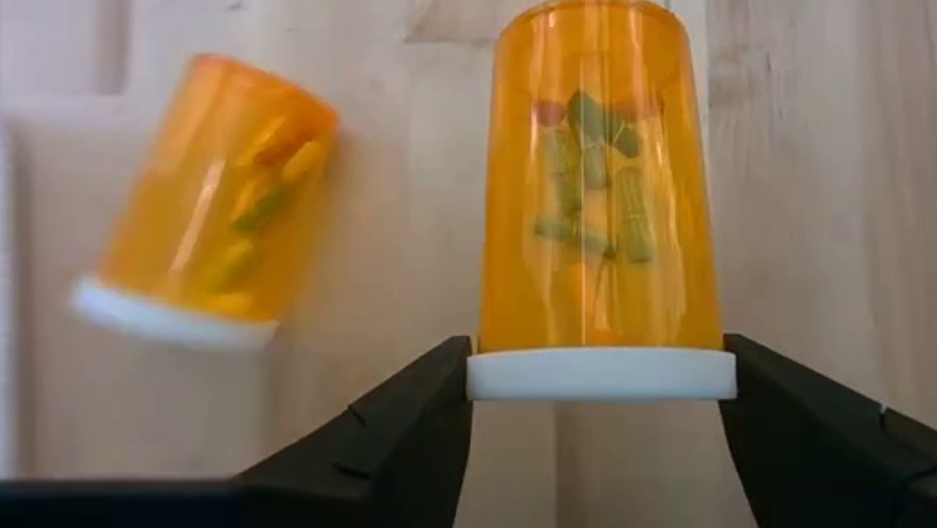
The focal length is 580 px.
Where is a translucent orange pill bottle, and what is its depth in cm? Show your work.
Pixel: (192, 284)
Opposite edges: (161, 338), (289, 83)
Size in the image = sqrt((289 - 161)**2 + (338 - 83)**2) = 285 px
Actual size ~ 6.6 cm
Distance from the camera = focal length * actual size / size in the image = 580 * 6.6 / 285 = 13.4 cm
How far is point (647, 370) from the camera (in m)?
0.08
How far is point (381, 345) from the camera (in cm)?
16.2
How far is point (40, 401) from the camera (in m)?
0.17
